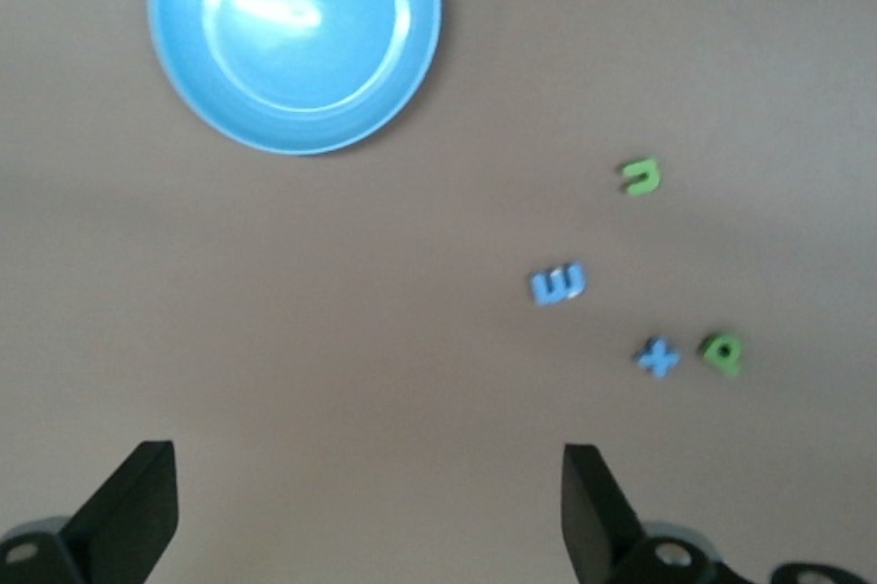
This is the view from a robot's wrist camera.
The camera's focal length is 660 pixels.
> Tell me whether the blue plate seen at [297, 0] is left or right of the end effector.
The blue plate seen at [297, 0]? left.
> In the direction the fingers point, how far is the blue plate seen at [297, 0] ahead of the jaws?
Something like 0.314 m.
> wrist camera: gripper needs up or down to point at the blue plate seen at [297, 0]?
The answer is up.
